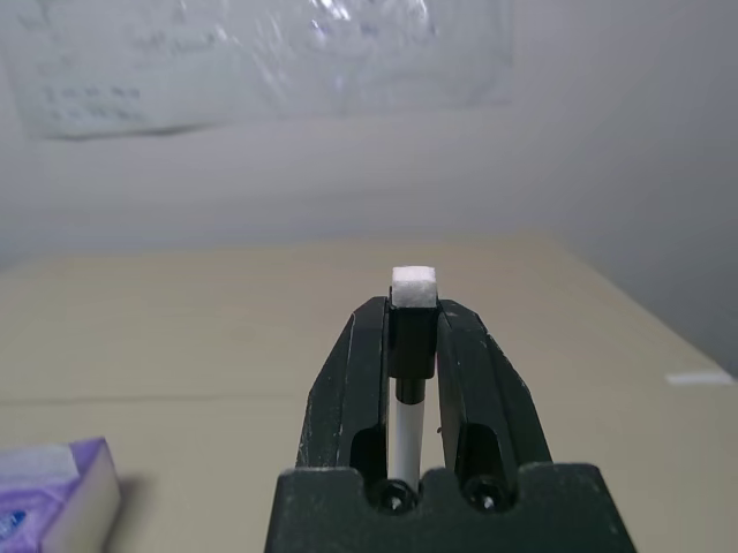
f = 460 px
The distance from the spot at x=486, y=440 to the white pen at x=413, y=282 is 0.05 m.
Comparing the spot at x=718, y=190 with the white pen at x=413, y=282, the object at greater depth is the spot at x=718, y=190.
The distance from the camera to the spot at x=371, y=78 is 1.25 m.
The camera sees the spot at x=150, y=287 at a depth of 0.86 m.
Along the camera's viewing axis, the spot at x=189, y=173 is 1.35 m out.
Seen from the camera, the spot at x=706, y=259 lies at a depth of 1.43 m.
